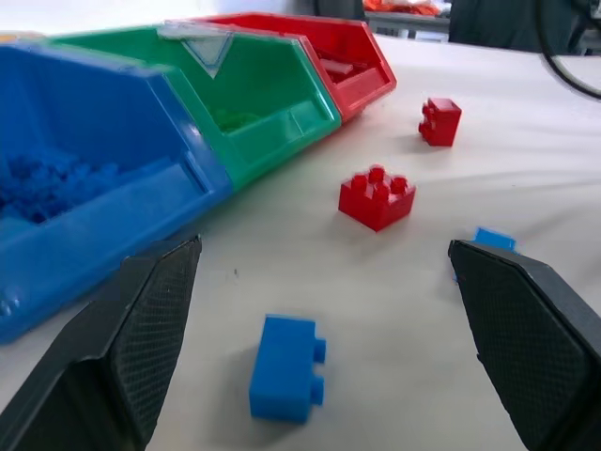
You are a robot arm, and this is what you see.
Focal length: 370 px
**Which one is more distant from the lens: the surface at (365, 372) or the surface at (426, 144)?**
the surface at (426, 144)

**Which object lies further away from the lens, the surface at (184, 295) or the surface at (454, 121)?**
the surface at (454, 121)

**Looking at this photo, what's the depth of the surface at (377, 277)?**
6.8 in

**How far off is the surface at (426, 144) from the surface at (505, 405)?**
10.4 in

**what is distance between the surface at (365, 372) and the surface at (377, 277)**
2.1 in

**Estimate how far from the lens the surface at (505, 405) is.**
2.9 in

